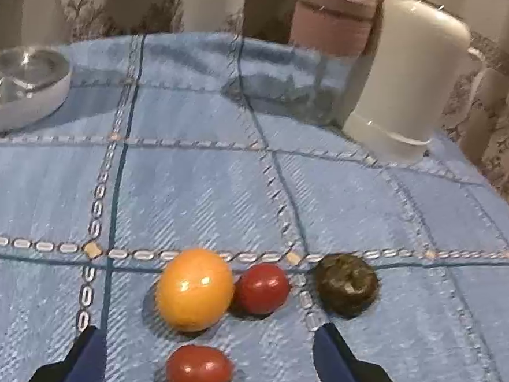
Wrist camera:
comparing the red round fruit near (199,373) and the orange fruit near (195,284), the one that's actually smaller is the red round fruit.
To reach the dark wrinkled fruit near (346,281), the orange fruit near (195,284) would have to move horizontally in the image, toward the right.
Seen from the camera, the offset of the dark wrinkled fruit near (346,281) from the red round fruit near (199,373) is 3in to the right, 1in up and 2in forward.
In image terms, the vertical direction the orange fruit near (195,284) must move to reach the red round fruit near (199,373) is down.
